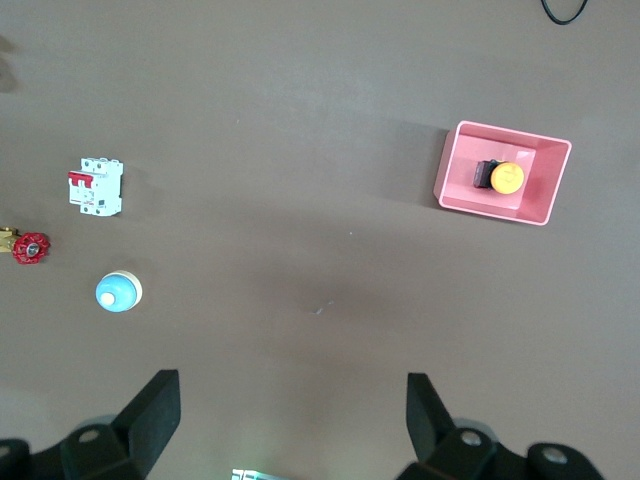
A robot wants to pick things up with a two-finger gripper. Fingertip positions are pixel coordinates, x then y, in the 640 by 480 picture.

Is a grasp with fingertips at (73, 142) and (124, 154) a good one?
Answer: No

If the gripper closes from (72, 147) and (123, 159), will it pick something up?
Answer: No

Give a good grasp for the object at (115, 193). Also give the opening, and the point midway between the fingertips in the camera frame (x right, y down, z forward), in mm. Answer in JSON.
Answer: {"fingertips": [[95, 217], [96, 155]], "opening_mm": 89, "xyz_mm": [-322, -77, 545]}

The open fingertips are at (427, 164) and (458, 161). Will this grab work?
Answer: Yes

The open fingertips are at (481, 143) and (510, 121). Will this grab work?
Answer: No

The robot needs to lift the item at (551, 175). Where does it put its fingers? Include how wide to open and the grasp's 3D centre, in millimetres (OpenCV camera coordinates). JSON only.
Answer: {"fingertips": [[501, 144], [506, 123]], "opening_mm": 27, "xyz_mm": [240, -142, 508]}

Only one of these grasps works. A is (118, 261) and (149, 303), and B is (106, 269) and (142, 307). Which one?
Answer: B

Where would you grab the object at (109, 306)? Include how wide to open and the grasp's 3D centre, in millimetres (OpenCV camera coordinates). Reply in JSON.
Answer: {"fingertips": [[107, 268], [137, 310]], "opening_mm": 81, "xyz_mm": [-314, 76, 604]}

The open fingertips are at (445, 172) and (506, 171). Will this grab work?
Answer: No

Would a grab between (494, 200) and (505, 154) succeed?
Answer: Yes

